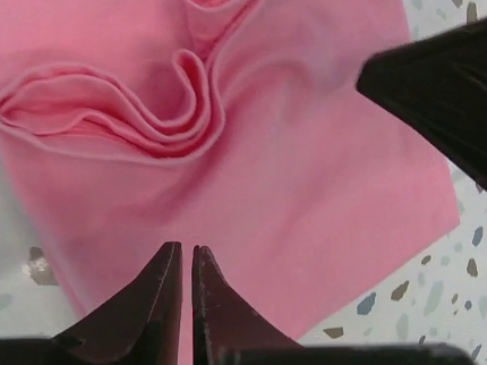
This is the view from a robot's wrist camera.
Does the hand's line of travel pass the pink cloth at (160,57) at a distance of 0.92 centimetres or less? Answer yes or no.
no
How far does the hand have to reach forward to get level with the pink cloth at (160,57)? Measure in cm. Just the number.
9.2
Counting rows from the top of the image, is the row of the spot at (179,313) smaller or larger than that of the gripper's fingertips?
larger
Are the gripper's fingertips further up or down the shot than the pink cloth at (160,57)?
down
